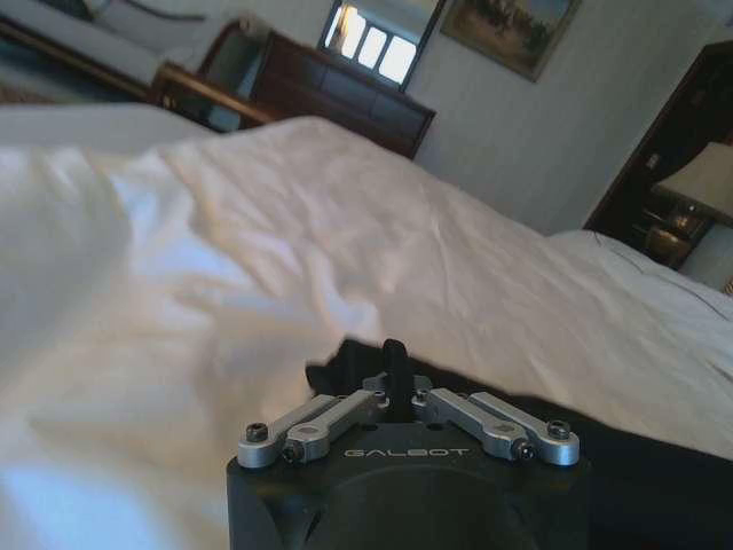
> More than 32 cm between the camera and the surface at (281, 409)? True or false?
false
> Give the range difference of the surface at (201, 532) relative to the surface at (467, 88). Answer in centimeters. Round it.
-316 cm
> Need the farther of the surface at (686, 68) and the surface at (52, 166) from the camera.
the surface at (686, 68)
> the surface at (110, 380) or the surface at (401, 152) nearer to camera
the surface at (110, 380)
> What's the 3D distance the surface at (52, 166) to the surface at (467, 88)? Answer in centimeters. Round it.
342 cm
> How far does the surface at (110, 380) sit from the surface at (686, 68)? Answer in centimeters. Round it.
419 cm
